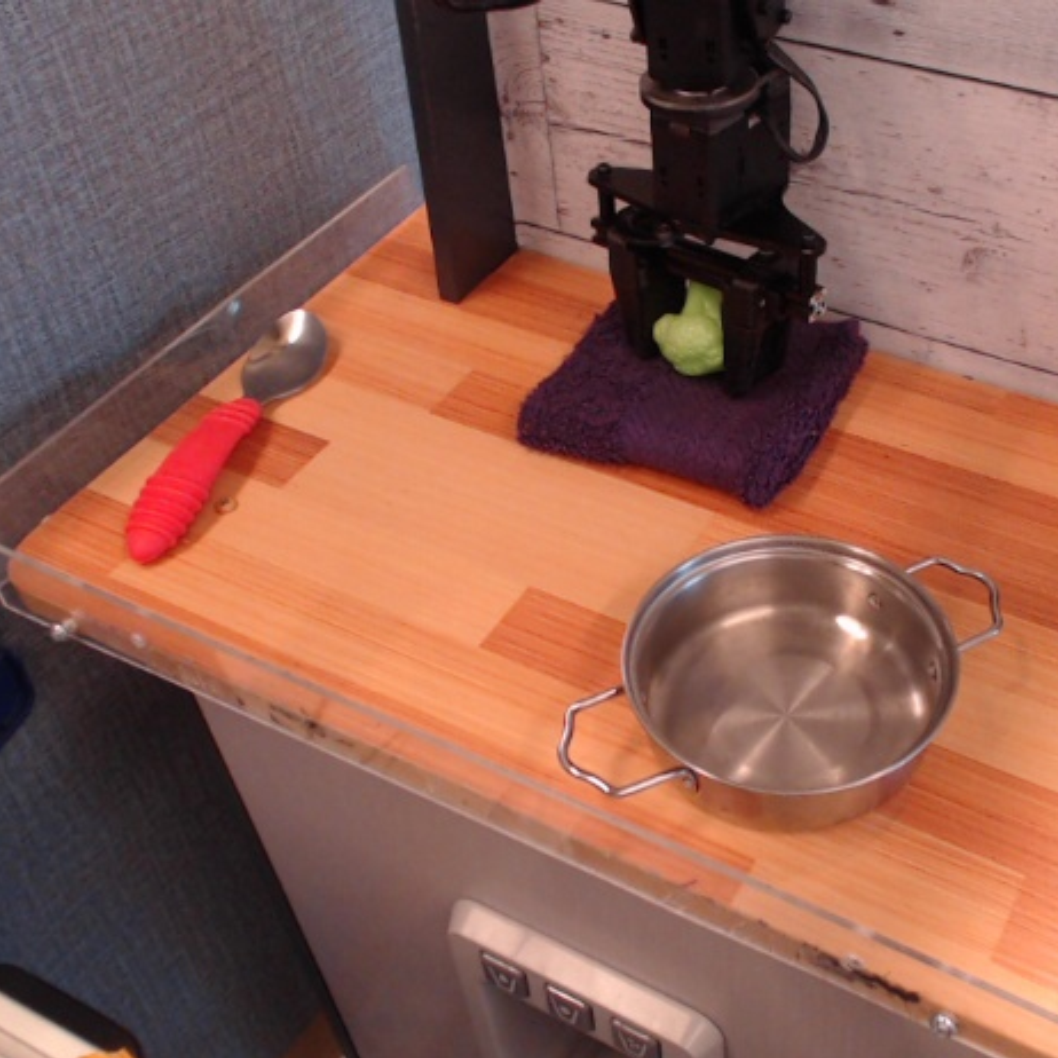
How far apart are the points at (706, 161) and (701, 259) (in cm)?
4.3
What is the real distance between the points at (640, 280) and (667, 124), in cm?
6.7
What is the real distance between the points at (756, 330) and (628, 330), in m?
0.07
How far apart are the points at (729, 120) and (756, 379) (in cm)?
9.8
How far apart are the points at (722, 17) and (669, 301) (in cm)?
12.5
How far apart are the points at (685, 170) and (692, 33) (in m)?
0.05
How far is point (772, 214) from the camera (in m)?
0.49
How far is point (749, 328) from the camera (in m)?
0.49
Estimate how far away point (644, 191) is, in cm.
50.4
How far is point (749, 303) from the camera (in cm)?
48.5
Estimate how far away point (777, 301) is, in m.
0.49
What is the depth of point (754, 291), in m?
0.48
